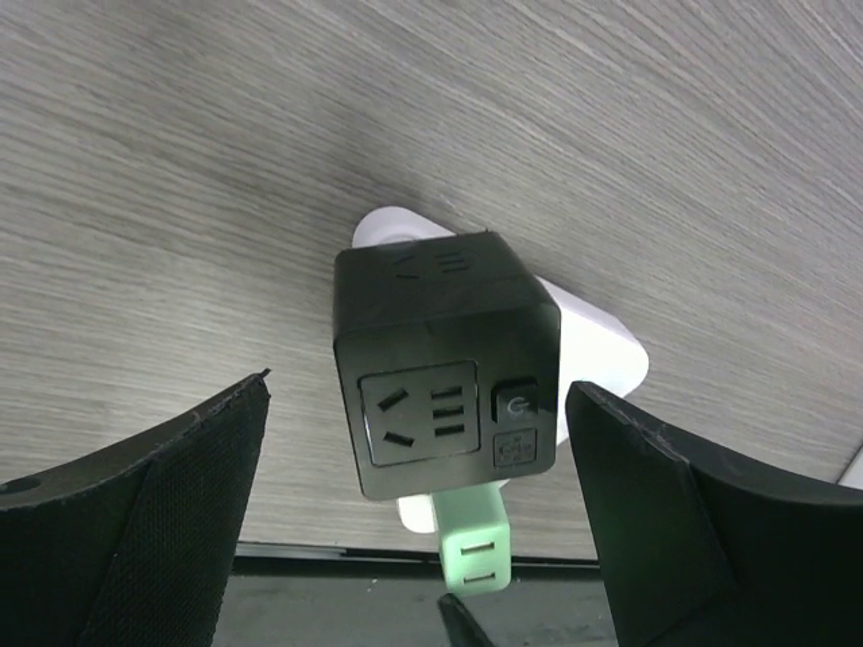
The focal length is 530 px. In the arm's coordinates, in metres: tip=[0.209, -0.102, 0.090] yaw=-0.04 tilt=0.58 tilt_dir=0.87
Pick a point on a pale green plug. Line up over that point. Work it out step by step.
Pale green plug: at (468, 512)
Where the gripper would land: (420, 391)
Offset right in the picture ≈ 0.023 m
Offset up in the picture ≈ -0.064 m
Picture right, in the arm's axes = (cos(yaw), sin(yaw)) = (cos(-0.04), sin(-0.04)) = (0.999, -0.040)
Picture up, in the arm's axes = (-sin(yaw), cos(yaw)) = (0.040, 0.999)
Move = offset right · picture right + offset up · picture up = 0.023 · (0.999, -0.040) + (-0.064) · (0.040, 0.999) = (0.020, -0.065) m
New position = tip + move = (0.209, -0.102) + (0.020, -0.065) = (0.229, -0.167) m
Distance to move = √(0.020² + (-0.065)²) = 0.068 m
Lined up before the move (within 0.02 m)? 0.068 ≥ 0.02, so no
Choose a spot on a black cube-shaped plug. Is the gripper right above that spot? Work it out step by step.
Black cube-shaped plug: at (448, 329)
Where the gripper would land: (420, 391)
Offset right in the picture ≈ 0.001 m
Offset up in the picture ≈ 0.026 m
Picture right, in the arm's axes = (cos(yaw), sin(yaw)) = (cos(-0.04), sin(-0.04)) = (0.999, -0.040)
Picture up, in the arm's axes = (-sin(yaw), cos(yaw)) = (0.040, 0.999)
Move = offset right · picture right + offset up · picture up = 0.001 · (0.999, -0.040) + 0.026 · (0.040, 0.999) = (0.002, 0.026) m
New position = tip + move = (0.209, -0.102) + (0.002, 0.026) = (0.211, -0.076) m
Distance to move = √(0.002² + 0.026²) = 0.026 m
Lined up (within 0.02 m)? 0.026 ≥ 0.02, so no
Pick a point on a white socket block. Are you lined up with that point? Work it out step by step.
White socket block: at (600, 353)
Where the gripper would land: (420, 391)
Offset right in the picture ≈ 0.093 m
Offset up in the picture ≈ -0.022 m, after correcting for the viewing angle (in raw pixels, the point is above the landing spot)
Picture right, in the arm's axes = (cos(yaw), sin(yaw)) = (cos(-0.04), sin(-0.04)) = (0.999, -0.040)
Picture up, in the arm's axes = (-sin(yaw), cos(yaw)) = (0.040, 0.999)
Move = offset right · picture right + offset up · picture up = 0.093 · (0.999, -0.040) + (-0.022) · (0.040, 0.999) = (0.092, -0.026) m
New position = tip + move = (0.209, -0.102) + (0.092, -0.026) = (0.301, -0.128) m
Distance to move = √(0.092² + (-0.026)²) = 0.096 m
Lined up (within 0.02 m)? 0.096 ≥ 0.02, so no
